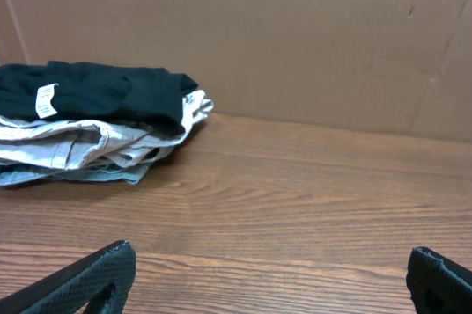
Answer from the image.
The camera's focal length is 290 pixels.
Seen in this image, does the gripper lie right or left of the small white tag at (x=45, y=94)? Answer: right
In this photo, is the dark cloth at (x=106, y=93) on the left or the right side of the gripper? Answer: left
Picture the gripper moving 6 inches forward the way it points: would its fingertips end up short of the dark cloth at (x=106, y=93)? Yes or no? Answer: Yes.
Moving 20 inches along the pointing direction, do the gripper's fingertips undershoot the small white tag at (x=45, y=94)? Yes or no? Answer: No.
